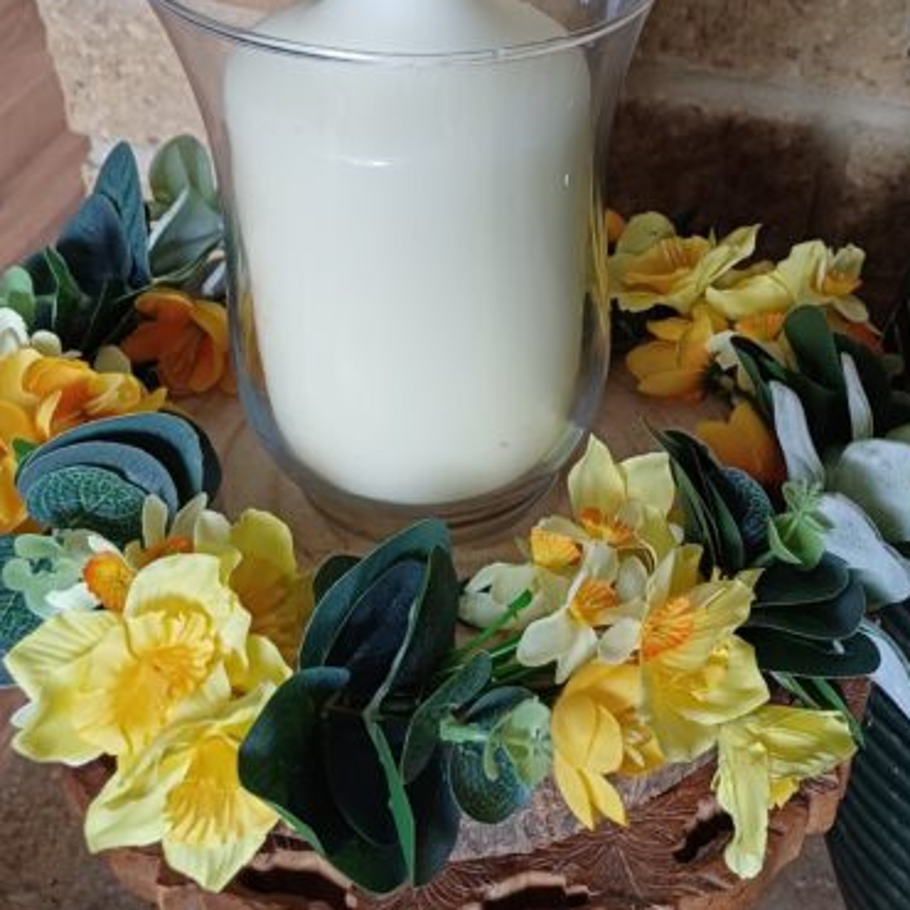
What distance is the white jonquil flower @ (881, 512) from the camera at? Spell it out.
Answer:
twenty-three inches
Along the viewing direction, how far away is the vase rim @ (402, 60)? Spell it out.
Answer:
nineteen inches
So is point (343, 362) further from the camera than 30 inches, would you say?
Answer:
no
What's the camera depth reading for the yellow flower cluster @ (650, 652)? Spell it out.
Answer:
twenty-one inches
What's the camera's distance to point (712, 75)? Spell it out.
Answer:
thirty inches
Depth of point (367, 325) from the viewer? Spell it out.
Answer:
twenty-two inches
